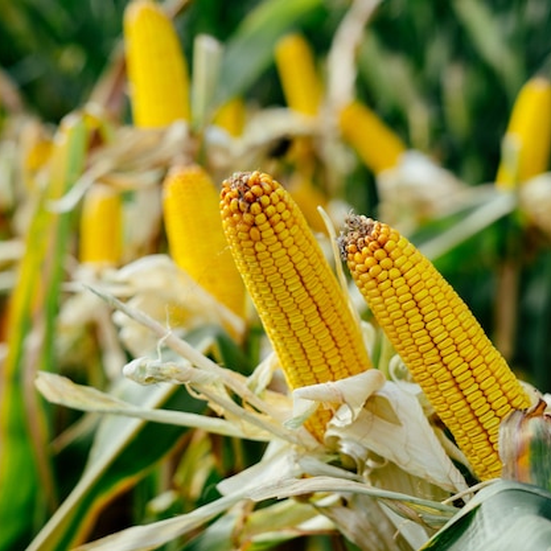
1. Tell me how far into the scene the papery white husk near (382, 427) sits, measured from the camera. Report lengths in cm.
around 81.6 cm
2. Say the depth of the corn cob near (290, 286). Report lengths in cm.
around 77.2 cm
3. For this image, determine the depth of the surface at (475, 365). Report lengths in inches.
around 30.1 in
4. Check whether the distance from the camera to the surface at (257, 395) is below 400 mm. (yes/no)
no
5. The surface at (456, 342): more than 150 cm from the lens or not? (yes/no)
no
